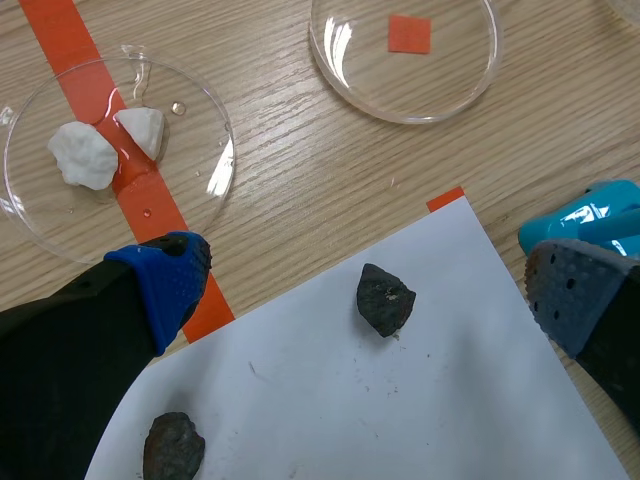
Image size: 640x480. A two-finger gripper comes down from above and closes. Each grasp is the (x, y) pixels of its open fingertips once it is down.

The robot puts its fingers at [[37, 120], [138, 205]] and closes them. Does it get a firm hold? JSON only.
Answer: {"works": true}

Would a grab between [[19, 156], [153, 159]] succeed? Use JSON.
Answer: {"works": false, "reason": "blocked"}

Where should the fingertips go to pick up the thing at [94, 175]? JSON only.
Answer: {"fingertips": [[46, 126], [133, 195]]}

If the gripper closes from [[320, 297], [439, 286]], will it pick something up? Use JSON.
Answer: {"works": true}

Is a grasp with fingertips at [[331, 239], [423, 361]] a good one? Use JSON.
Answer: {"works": true}

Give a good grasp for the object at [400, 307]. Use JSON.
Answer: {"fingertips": [[343, 341], [409, 262]]}

